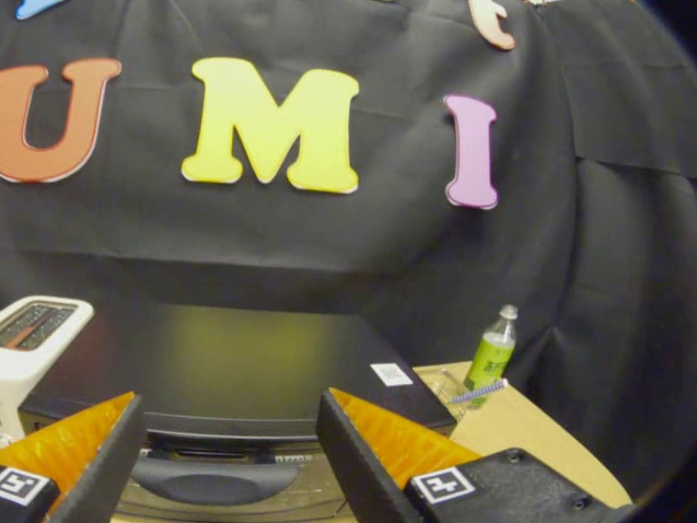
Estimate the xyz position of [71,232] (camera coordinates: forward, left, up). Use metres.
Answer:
(0.520, 0.505, 0.068)

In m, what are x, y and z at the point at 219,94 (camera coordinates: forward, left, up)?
(0.608, 0.229, 0.386)

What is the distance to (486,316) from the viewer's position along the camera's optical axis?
88.6cm

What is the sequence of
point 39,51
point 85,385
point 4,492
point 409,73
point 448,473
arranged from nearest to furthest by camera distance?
1. point 4,492
2. point 448,473
3. point 85,385
4. point 39,51
5. point 409,73

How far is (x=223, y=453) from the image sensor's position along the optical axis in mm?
191

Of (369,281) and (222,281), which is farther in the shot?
(369,281)

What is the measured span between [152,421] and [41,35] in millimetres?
920

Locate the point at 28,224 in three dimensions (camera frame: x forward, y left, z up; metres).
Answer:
(0.479, 0.595, 0.090)

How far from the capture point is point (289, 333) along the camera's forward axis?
371mm

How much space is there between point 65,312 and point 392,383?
1.348 feet

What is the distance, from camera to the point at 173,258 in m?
0.598

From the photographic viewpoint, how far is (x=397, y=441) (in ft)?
0.344

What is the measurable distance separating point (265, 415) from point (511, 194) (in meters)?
0.867

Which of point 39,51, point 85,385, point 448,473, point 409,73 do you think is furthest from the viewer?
point 409,73

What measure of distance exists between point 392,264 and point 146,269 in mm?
492

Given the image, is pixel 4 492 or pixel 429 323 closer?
pixel 4 492

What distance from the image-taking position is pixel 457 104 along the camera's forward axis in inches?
30.58

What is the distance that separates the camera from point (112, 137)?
1.741ft

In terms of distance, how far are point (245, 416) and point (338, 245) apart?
51.7 cm

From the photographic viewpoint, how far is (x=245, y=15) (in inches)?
23.64

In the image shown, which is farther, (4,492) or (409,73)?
(409,73)

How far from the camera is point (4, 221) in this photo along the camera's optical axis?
45.4 cm

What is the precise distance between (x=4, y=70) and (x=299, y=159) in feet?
2.373
